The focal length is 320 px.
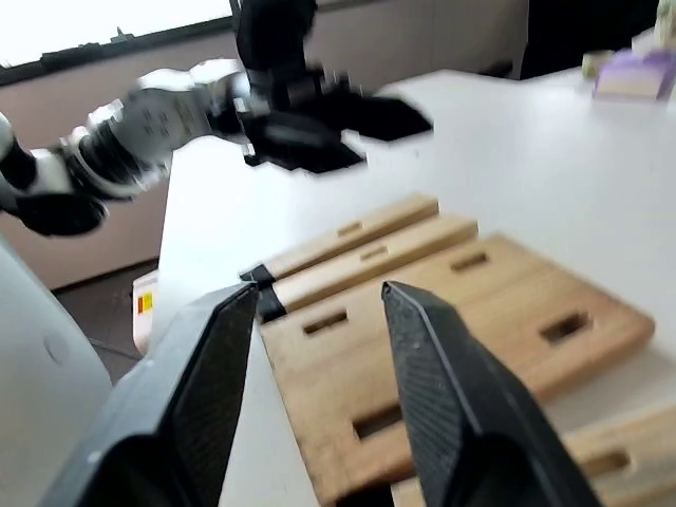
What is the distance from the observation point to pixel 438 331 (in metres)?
0.07

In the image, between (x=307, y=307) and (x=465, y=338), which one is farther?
(x=307, y=307)

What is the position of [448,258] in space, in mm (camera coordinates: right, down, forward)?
(94, -11, 258)

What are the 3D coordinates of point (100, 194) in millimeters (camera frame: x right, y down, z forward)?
(-227, -76, 316)

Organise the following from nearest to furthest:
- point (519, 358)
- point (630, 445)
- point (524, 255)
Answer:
point (630, 445) < point (519, 358) < point (524, 255)

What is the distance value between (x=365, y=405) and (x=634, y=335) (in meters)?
0.16

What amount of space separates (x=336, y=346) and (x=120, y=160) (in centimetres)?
25.7

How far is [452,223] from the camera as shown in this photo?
0.30 m

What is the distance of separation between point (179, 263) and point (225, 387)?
0.34m

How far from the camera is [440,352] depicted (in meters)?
0.06

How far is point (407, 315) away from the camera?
0.08 m

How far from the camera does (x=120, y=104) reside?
0.908 ft

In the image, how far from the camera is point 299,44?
206 mm

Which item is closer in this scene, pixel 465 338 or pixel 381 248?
pixel 465 338

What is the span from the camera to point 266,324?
0.27 meters

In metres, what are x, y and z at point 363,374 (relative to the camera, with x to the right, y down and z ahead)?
(0.020, 0.063, 0.198)

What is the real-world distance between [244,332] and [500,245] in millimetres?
235

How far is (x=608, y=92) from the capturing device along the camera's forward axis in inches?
19.77

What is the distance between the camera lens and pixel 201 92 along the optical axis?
26.3 cm

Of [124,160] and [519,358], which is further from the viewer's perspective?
[124,160]

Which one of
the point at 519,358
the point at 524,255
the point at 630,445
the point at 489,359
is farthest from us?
the point at 524,255

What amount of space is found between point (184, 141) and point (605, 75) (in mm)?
661

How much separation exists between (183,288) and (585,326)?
0.34 m
